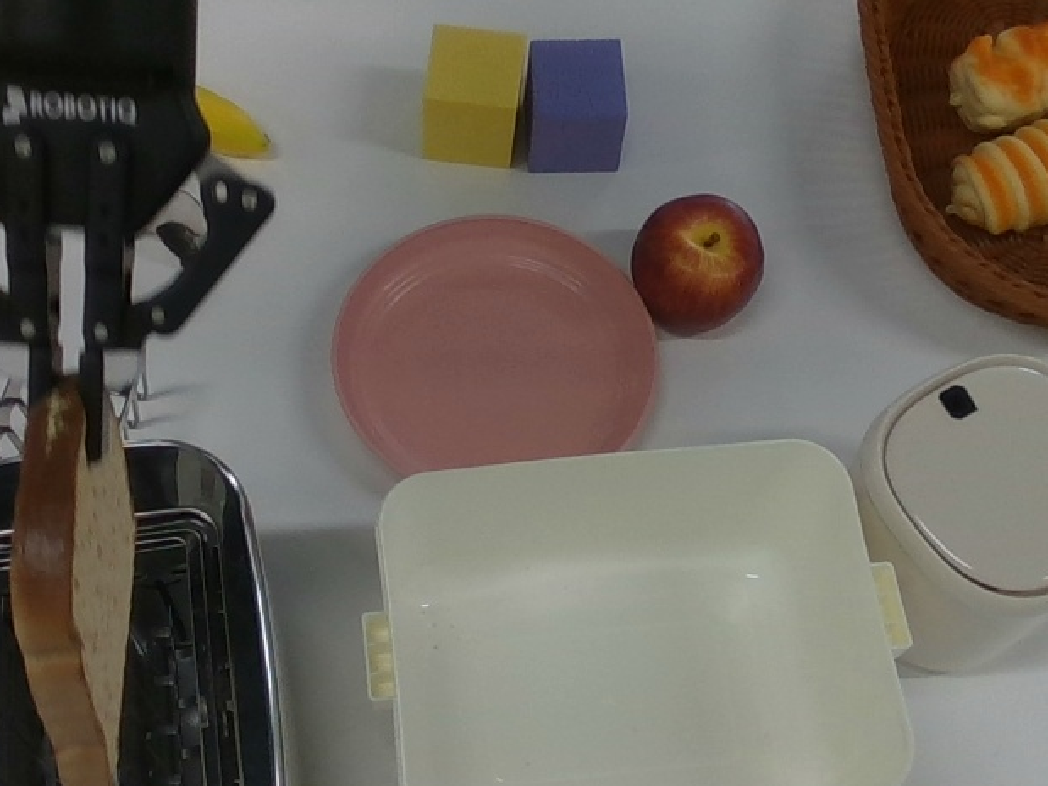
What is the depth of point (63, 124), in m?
0.47
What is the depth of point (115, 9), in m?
0.44
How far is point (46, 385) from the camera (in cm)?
48.4
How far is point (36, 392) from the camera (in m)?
0.48
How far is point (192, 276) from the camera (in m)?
0.48
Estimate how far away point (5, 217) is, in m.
0.47
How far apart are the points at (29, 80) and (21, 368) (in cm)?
9.0
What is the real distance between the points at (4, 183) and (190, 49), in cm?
7.1
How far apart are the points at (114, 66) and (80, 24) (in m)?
0.02
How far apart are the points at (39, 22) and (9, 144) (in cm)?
4.1
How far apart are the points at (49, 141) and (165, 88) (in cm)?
3.9
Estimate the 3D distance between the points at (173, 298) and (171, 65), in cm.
7.2
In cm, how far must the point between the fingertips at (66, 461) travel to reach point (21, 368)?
3.5
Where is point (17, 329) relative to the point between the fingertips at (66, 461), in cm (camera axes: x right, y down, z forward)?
-1.0, -4.2, -2.1
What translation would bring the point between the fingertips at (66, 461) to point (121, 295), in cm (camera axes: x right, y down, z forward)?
2.2, -5.3, -1.9
